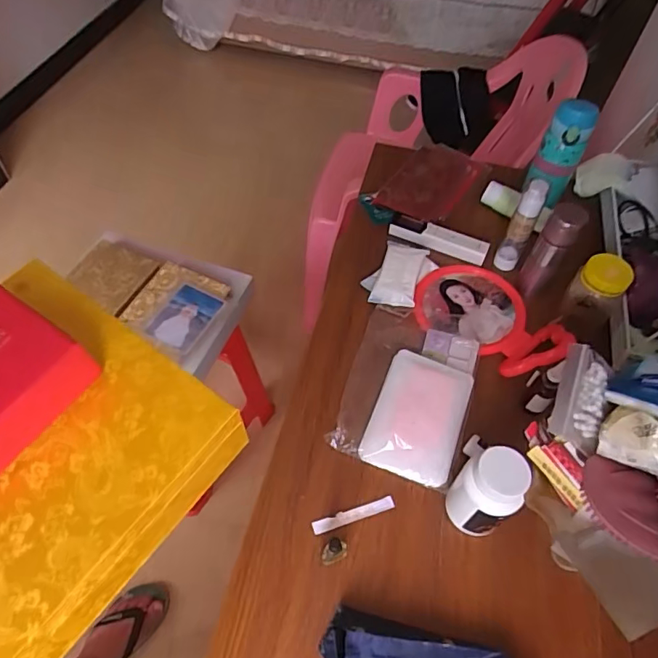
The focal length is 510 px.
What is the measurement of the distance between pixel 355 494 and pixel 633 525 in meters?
0.278

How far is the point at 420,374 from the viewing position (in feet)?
2.044

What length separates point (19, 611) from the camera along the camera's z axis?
30.4 centimetres

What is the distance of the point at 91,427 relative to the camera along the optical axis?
363 millimetres

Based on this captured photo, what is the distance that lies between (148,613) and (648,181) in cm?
124.2

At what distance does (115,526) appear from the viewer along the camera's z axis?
1.079ft

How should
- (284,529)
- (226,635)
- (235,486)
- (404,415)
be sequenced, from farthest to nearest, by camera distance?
1. (235,486)
2. (404,415)
3. (284,529)
4. (226,635)

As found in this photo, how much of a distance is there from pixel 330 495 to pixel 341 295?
291 millimetres

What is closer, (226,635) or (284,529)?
(226,635)

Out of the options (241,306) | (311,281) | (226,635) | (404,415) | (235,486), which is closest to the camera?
(226,635)

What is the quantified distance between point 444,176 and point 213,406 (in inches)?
24.62

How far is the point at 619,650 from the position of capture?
1.496 ft

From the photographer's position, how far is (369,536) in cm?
53.3

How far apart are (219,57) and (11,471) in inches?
102.12

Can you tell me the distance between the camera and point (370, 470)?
57.0 cm

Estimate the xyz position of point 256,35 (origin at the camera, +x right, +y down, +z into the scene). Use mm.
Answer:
(-330, -1329, 2312)

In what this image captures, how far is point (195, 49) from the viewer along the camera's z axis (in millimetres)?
2565

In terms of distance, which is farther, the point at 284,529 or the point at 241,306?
the point at 241,306

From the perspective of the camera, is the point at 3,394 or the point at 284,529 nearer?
the point at 3,394

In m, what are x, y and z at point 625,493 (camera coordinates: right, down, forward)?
(0.212, 0.118, 0.366)

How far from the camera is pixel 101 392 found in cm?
37.9

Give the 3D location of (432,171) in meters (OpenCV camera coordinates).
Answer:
(0.170, -0.260, 0.840)

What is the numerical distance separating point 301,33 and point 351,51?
0.246 m
